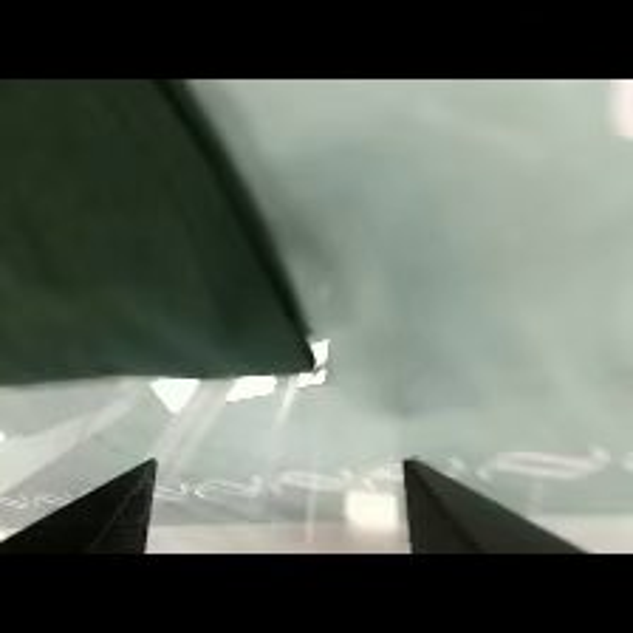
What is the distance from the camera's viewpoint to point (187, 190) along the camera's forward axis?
0.170 m

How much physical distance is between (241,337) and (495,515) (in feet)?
0.293

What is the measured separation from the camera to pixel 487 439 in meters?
0.192

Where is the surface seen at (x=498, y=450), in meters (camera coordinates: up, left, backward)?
(-0.030, -0.067, -0.194)

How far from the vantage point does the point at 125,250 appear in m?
0.192

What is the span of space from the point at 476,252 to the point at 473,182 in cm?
1.8

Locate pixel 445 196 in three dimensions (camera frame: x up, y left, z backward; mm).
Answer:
(35, -38, -145)

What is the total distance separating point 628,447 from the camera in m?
0.175

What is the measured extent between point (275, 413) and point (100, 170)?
0.096 metres

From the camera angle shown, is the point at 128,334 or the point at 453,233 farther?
the point at 128,334

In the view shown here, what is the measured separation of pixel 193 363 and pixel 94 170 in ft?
0.232

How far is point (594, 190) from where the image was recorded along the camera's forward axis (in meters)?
0.133

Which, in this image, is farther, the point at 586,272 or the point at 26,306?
the point at 26,306

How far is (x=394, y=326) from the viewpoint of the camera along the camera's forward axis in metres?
0.176

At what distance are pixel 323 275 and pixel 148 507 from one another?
0.083 m

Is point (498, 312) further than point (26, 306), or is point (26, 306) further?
point (26, 306)

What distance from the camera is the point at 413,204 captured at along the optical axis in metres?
0.149

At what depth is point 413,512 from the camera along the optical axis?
0.186 m

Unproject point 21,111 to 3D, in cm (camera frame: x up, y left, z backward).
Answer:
(6.3, 6.7, -17.1)

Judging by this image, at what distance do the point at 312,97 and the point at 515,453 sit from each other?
118mm

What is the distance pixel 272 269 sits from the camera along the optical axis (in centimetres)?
17.8
